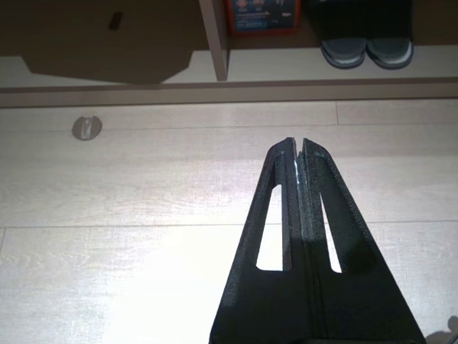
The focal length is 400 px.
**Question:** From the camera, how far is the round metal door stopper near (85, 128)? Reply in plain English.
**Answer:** It's about 0.784 m away.

